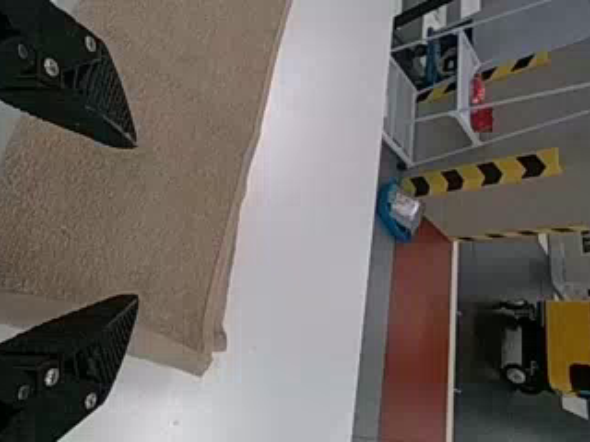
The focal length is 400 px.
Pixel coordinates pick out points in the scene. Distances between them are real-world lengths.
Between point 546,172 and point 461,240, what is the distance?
40.02 inches

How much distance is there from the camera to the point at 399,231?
2187mm

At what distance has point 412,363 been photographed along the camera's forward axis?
2301mm

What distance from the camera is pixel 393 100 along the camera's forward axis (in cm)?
230.7

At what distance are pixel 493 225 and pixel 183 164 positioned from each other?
263.4 cm

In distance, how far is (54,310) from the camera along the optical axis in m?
0.212

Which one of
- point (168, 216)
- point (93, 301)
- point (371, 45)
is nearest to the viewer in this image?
point (93, 301)

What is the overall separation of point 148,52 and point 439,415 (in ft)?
9.055

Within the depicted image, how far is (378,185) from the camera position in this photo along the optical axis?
2232mm

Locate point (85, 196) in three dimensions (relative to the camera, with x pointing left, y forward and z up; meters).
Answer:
(0.126, 0.237, 0.015)

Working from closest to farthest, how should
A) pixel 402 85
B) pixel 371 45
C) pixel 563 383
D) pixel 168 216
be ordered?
pixel 168 216 < pixel 371 45 < pixel 402 85 < pixel 563 383

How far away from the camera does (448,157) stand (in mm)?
2251

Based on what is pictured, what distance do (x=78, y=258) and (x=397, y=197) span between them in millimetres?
2067

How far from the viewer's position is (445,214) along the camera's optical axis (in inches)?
100.44

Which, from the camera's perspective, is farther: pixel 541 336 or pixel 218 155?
pixel 541 336

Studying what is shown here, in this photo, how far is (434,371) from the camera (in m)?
2.503

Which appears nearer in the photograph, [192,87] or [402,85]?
[192,87]

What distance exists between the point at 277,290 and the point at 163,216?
0.444ft

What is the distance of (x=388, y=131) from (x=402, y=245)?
2.206ft

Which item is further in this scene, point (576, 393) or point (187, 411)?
point (576, 393)

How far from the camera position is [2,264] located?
0.644ft

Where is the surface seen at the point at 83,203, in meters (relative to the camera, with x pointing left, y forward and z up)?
(0.127, 0.236, 0.011)

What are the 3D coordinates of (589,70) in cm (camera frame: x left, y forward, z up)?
(-142.9, 196.6, 73.2)
